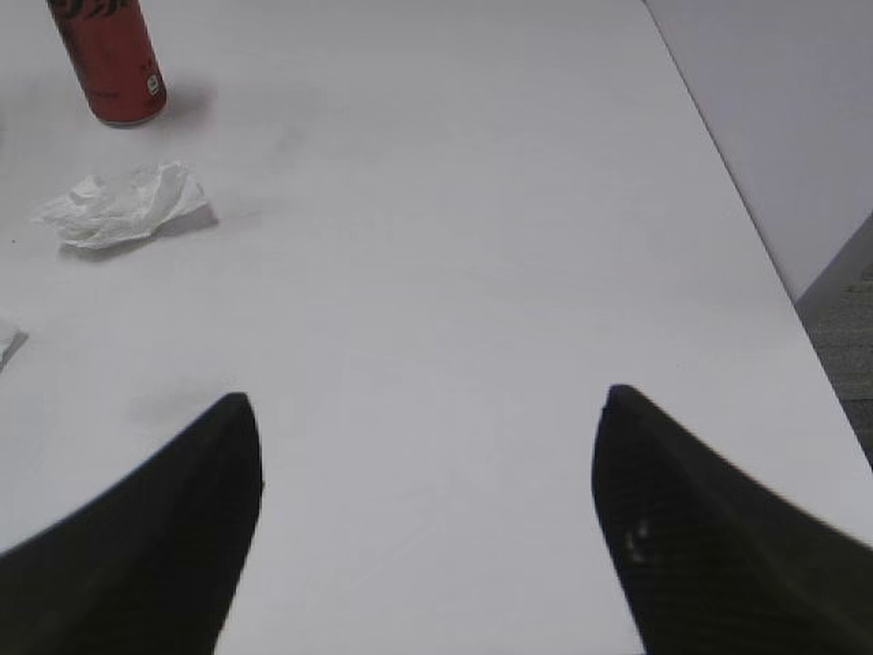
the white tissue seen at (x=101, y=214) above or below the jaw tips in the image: above
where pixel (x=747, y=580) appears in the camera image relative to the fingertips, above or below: below
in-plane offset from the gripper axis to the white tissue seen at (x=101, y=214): 20.8 centimeters to the left and 5.5 centimeters down
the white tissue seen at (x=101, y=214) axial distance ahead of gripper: 32.6 centimeters
